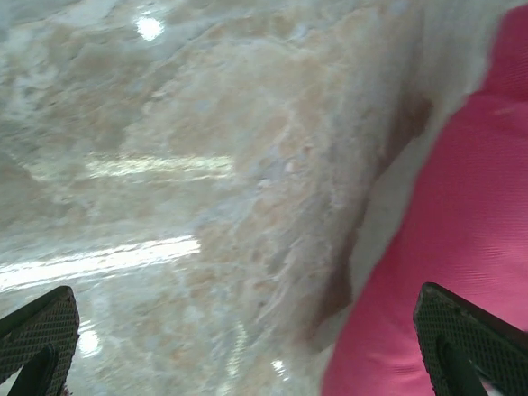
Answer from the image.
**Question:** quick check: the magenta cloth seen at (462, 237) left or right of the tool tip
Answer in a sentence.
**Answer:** For the magenta cloth, it's right.

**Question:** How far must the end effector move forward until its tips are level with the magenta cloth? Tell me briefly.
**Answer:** 6.0 centimeters.

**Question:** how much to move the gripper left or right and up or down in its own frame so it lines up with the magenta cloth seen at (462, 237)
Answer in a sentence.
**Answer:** Move 9.8 centimeters right and 2.0 centimeters down.

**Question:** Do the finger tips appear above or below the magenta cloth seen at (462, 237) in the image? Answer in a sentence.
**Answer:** In the image, the finger tips are below the magenta cloth seen at (462, 237).

